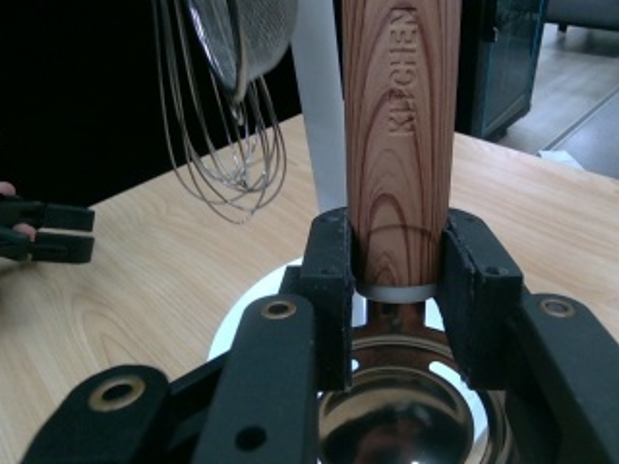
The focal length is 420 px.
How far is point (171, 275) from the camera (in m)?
0.385
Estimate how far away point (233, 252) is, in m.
0.404
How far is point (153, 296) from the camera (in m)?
0.364
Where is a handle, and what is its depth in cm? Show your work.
Position in the image: (401, 116)
Edges: (347, 151), (451, 151)
Apparent size = 451 - 347 = 104 px
True size ~ 2.3 cm
Distance from the camera = focal length * true size / apparent size = 420 * 2.3 / 104 = 9.3 cm
